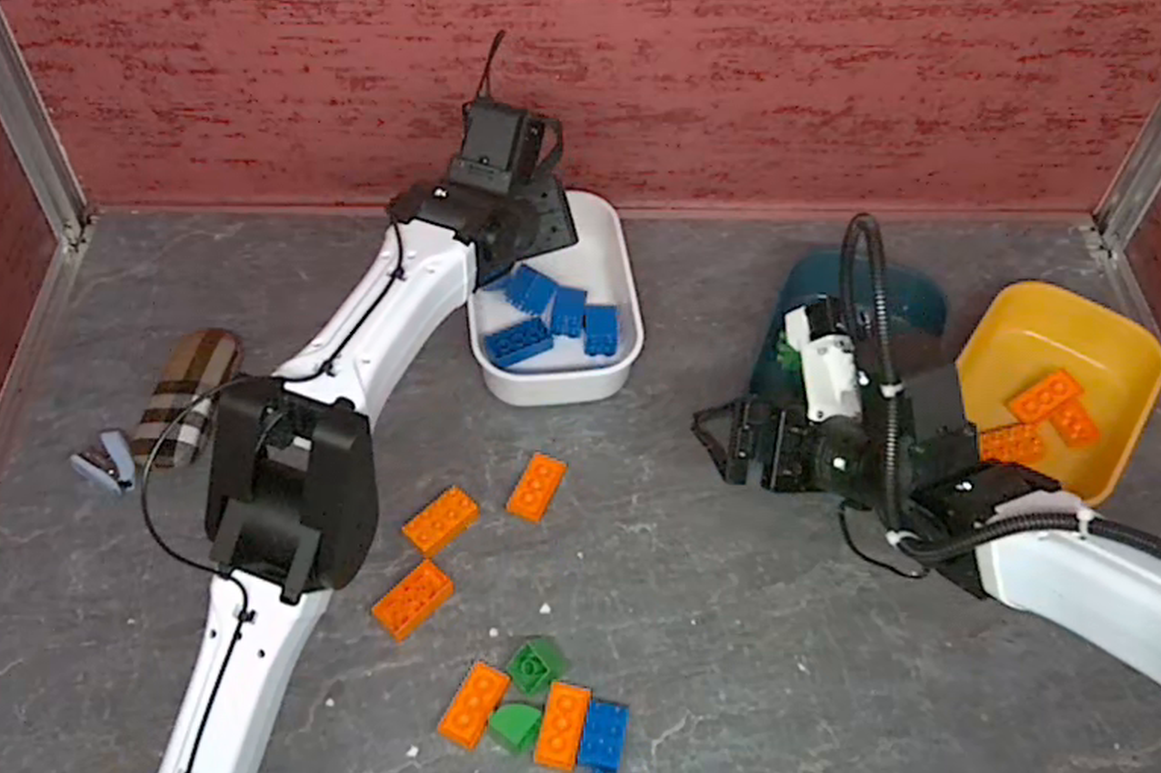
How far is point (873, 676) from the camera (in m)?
0.908
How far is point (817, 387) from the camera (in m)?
0.820
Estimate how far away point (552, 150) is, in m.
0.905
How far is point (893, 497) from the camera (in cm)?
69.6
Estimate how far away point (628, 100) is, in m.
1.156
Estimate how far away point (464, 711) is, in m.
0.880
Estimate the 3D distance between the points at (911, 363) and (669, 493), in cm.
36.1
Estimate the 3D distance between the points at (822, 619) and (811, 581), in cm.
3.4
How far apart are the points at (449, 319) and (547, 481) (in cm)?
28.3
